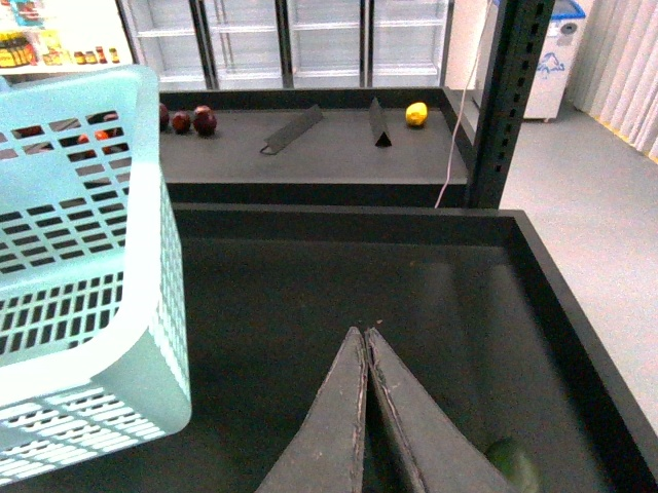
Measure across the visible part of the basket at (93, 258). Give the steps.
Actual span ≈ 30.2 cm
Edge pixels: (96, 72), (96, 456)
Span in the image = 456 - 72 = 384 px
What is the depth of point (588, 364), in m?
0.498
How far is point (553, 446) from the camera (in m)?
0.472
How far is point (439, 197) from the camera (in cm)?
83.3
